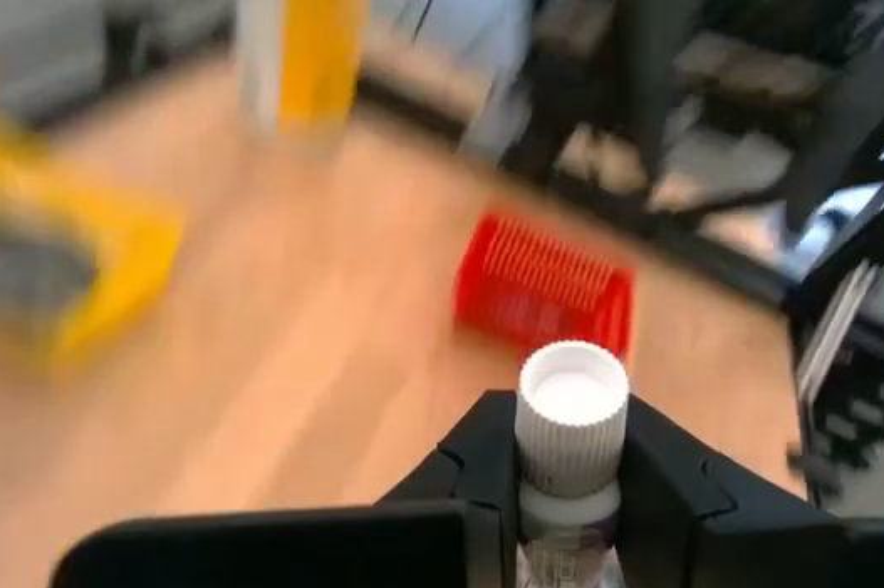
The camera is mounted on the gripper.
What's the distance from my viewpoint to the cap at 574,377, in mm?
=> approx. 83 mm
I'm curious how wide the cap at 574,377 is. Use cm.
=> approx. 1.6 cm
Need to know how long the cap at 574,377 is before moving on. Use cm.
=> approx. 2.4 cm
